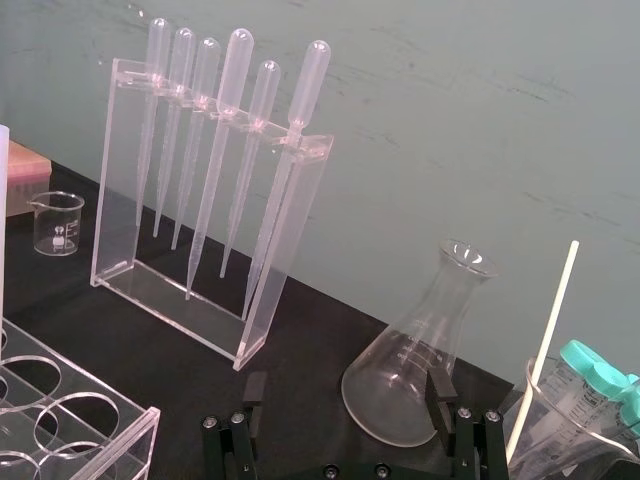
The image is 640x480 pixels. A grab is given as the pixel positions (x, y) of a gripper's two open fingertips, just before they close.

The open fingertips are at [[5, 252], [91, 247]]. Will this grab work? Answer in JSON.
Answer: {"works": false, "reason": "slips"}

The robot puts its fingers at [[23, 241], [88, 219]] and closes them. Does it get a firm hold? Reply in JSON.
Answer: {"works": true}

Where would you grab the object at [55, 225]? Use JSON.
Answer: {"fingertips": [[15, 228], [94, 230]]}

